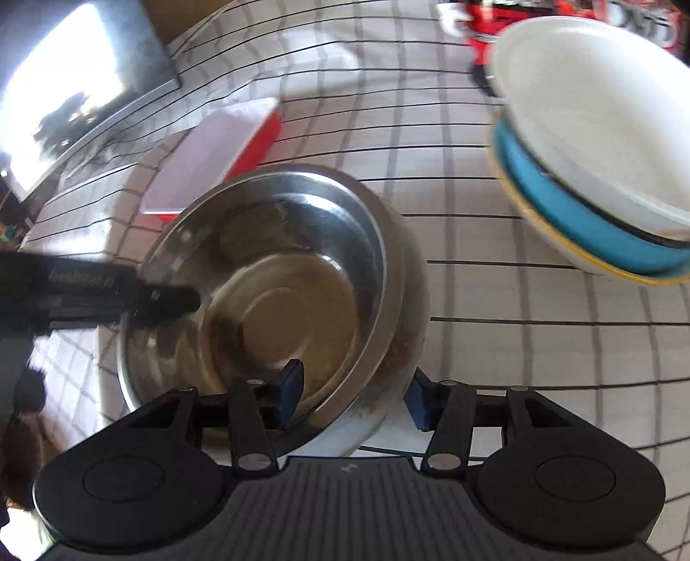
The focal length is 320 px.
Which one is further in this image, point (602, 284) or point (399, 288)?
point (602, 284)

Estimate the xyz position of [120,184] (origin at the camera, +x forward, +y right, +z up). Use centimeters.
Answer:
(30.1, -27.8, 13.0)

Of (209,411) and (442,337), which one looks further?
(442,337)

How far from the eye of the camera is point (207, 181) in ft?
1.02

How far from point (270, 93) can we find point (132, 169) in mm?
194

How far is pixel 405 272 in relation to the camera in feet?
0.35

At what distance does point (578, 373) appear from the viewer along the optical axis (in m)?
0.14

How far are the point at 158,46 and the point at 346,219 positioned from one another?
0.35 metres

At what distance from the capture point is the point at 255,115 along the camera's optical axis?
1.079ft

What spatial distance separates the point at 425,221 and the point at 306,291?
0.10 metres

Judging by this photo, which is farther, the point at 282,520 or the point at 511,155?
the point at 511,155

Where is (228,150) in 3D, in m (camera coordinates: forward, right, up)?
(0.333, -0.143, 0.165)

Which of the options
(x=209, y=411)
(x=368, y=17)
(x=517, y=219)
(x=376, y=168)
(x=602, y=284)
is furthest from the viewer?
(x=368, y=17)

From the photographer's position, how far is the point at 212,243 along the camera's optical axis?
17.8 cm

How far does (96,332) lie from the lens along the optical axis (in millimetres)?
241

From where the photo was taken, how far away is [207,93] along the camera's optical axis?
0.37 metres

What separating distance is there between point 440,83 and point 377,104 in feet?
0.27

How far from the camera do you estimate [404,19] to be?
10.89 inches

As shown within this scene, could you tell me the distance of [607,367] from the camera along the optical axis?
13.8 centimetres

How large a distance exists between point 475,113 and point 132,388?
34.6 cm

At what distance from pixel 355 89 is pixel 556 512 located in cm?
39.7

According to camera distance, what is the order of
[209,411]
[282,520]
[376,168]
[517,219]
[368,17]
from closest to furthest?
[282,520], [209,411], [517,219], [376,168], [368,17]

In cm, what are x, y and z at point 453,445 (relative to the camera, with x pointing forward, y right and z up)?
(6.1, 2.2, -3.3)
